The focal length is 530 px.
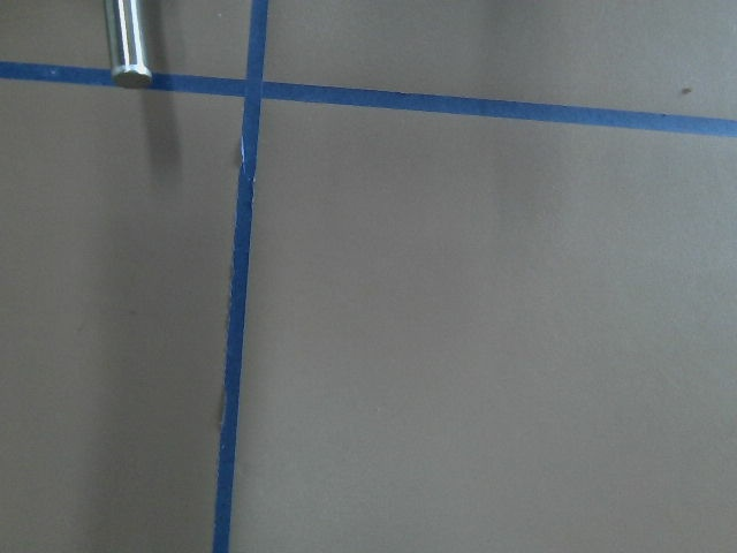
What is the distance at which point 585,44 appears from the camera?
321 mm

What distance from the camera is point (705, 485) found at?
1.083ft

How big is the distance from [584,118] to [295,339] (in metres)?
0.220

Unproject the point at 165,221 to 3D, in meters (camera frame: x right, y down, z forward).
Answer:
(-0.122, -0.032, 0.318)

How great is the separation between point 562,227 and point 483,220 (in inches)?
1.92

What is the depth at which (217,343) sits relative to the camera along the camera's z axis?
321 millimetres

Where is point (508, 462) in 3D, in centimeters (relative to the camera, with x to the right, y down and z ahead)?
(8.5, 11.5, 32.7)

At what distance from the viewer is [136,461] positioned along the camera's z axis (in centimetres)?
32.2

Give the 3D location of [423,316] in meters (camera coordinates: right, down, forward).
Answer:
(0.032, 0.025, 0.323)

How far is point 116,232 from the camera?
1.043 feet

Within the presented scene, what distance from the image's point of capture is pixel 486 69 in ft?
1.049

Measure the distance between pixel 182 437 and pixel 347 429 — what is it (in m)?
0.100

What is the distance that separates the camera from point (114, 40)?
0.259m

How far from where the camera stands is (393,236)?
0.321 meters

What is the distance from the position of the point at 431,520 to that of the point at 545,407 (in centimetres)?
9.8

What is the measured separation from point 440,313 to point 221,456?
0.520ft

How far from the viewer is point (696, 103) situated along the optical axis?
12.70 inches

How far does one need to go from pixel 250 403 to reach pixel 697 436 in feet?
0.907
